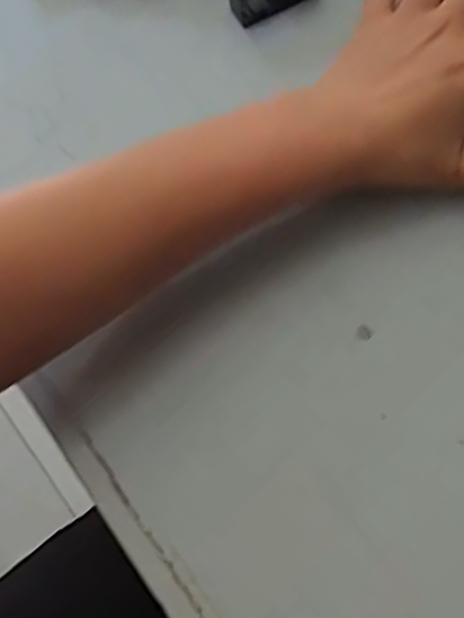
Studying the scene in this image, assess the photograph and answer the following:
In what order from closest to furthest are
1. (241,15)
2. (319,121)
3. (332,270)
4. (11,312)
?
(11,312) → (319,121) → (332,270) → (241,15)

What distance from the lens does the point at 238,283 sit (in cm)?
37.3

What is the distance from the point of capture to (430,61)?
355 mm

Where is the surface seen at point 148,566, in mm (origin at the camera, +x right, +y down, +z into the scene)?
(-33, 102, 335)

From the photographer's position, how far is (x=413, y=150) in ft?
1.148

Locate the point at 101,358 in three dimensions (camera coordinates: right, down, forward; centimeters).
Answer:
(-5.8, 2.2, 36.7)

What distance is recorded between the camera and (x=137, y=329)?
37.1cm

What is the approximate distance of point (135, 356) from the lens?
36.8cm

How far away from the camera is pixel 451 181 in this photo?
36.6 centimetres

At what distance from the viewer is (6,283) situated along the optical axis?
0.955 feet

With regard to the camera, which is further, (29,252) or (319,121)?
(319,121)

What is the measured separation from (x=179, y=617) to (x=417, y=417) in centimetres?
12.6

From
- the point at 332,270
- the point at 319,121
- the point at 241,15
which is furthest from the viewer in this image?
the point at 241,15

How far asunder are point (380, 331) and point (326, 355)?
0.027m

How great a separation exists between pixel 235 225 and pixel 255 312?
5.3 cm

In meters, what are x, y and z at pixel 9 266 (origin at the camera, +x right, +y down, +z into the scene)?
(-0.079, -0.016, 0.291)

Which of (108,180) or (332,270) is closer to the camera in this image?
(108,180)

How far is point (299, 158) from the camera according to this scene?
329mm

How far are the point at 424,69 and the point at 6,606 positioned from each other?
0.349m

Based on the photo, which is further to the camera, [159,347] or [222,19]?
[222,19]

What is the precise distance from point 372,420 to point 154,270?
0.377 ft

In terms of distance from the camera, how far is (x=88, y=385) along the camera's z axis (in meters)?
0.364

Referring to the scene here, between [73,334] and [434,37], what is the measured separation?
0.208 m
